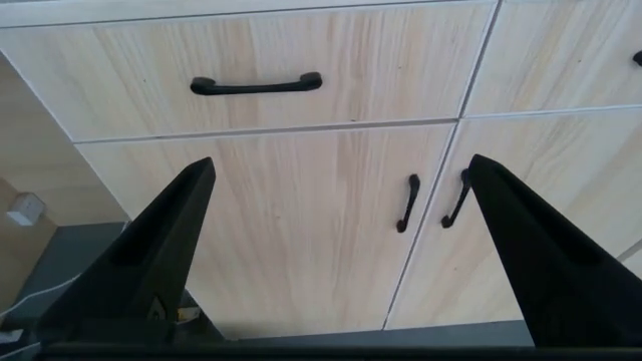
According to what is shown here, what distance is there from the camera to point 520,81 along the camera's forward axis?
0.40m

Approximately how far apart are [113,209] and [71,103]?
3.131 feet

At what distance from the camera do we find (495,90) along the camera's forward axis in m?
0.40

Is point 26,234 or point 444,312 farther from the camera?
point 26,234

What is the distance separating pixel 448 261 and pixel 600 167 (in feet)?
1.07

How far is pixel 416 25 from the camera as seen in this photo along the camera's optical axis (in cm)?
31.5

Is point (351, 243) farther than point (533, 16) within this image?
Yes

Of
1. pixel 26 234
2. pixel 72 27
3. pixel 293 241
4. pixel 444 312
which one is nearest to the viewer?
pixel 72 27

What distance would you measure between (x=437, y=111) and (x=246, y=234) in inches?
14.94

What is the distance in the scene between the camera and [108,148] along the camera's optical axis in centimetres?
39.8

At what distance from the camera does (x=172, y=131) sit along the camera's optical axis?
1.262 feet

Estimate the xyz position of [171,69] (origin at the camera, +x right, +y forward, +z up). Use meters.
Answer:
(-0.146, 0.321, 0.108)

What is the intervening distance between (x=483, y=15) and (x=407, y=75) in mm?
88

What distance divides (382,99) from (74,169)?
1038 millimetres

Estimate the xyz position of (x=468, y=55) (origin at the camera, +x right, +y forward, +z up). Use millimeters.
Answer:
(160, 352, 134)

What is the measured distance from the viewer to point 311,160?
1.481ft

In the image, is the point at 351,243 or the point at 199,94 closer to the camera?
the point at 199,94

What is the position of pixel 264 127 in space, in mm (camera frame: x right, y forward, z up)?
(-66, 394, 62)

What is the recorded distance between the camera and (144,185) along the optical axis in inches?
18.07

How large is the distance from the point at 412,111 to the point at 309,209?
0.775ft

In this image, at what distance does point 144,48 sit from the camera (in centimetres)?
30.1

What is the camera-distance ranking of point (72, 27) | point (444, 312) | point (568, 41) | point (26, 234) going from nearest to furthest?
point (72, 27) → point (568, 41) → point (444, 312) → point (26, 234)

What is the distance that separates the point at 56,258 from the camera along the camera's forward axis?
3.768 feet
